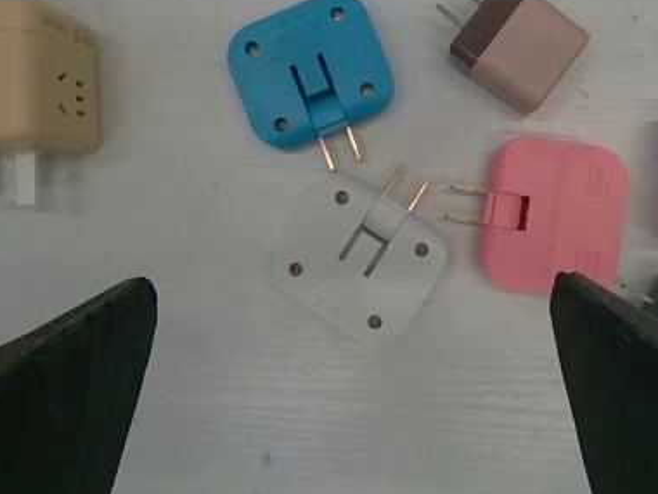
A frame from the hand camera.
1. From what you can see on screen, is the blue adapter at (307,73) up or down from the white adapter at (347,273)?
up
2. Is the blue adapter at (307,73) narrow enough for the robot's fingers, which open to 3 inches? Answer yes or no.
yes
